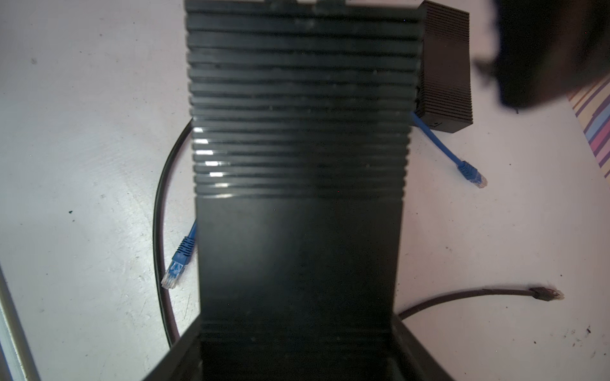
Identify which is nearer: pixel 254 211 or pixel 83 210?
pixel 254 211

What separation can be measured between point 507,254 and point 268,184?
359mm

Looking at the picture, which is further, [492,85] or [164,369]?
[492,85]

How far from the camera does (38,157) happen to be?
0.592 feet

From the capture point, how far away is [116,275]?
0.185 meters

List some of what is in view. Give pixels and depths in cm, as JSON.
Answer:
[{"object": "switch", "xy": [296, 131], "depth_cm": 6.3}]

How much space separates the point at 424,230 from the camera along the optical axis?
0.870 feet

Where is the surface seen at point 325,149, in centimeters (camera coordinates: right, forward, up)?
(0.6, 6.4, 1.1)

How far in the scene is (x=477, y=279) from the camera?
0.275 meters

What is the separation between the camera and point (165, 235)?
0.198 metres

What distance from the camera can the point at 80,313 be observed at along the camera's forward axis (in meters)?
0.176

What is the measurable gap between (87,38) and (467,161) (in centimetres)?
44.8

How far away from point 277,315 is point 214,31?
0.264 feet

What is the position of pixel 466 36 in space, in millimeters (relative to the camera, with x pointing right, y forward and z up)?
(201, 281, 180)

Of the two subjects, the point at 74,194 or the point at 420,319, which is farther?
the point at 420,319

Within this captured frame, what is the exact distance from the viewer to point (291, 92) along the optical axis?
2.37 inches

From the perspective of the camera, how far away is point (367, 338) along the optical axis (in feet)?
0.242

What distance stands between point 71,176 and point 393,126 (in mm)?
269
